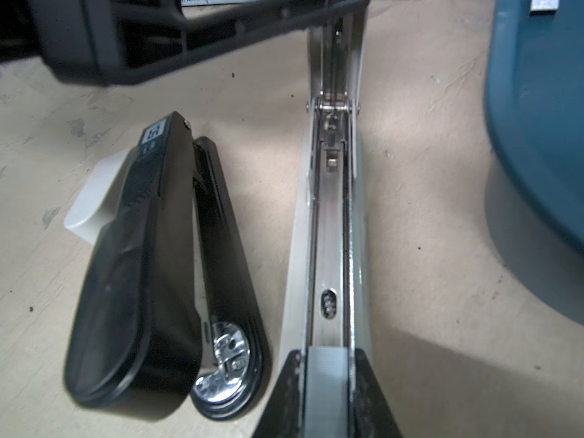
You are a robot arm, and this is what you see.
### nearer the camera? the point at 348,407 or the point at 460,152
point at 348,407

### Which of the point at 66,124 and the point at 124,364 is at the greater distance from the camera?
point at 66,124

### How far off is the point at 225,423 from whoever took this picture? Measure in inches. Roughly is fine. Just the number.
5

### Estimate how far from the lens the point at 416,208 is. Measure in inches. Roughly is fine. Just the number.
5

